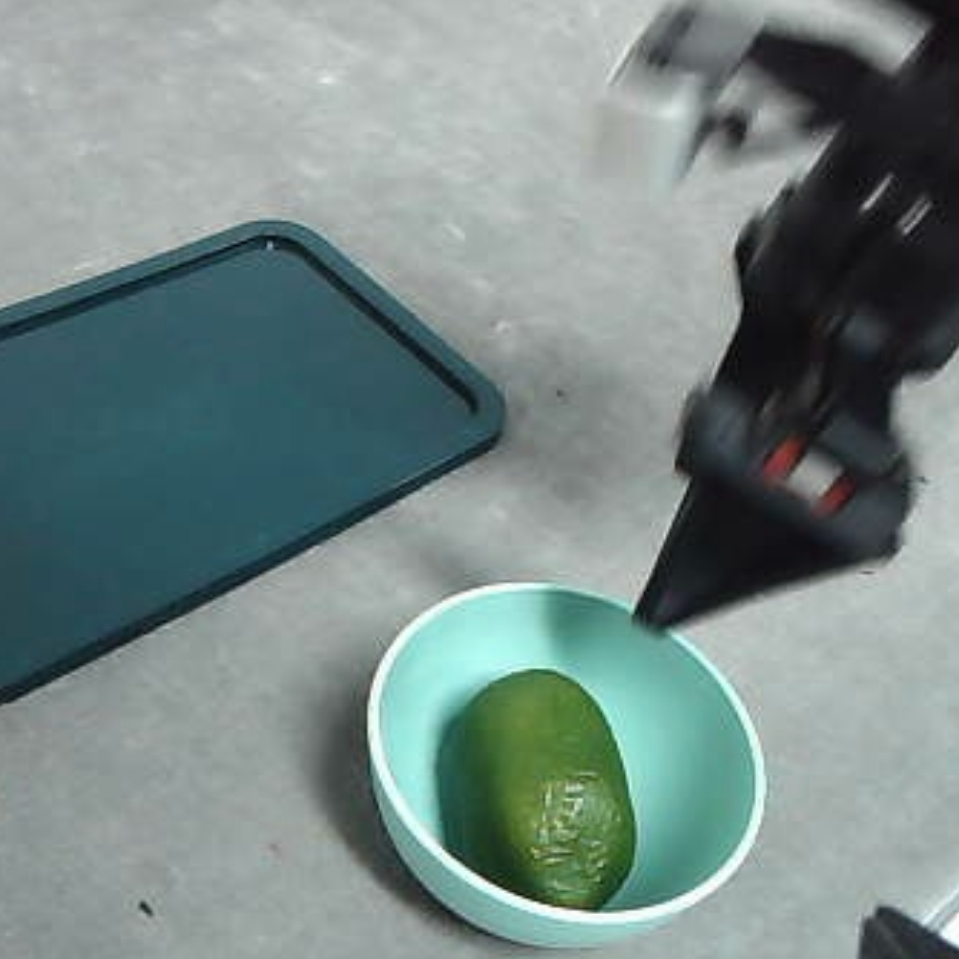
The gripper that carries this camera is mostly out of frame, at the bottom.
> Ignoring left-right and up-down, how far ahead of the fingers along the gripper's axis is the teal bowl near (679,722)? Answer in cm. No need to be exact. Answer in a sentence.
Along where the gripper points, the separation between its tips and the teal bowl near (679,722) is 28 centimeters.
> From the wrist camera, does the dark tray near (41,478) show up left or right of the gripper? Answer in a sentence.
To bring the tool in line with the dark tray near (41,478), nudge it left.
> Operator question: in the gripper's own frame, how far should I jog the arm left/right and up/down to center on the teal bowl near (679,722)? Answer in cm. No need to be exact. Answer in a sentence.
In the gripper's frame, pointing the fingers straight at the teal bowl near (679,722) calls for a shift of 8 centimeters to the right and 10 centimeters down.
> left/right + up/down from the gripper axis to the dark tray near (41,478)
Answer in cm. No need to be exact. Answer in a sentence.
The sideways and vertical offset from the gripper's axis to the dark tray near (41,478) is 14 centimeters to the left and 4 centimeters down.
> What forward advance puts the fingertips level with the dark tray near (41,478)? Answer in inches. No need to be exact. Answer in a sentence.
The fingertips would come level with the dark tray near (41,478) after a forward move of 14 inches.
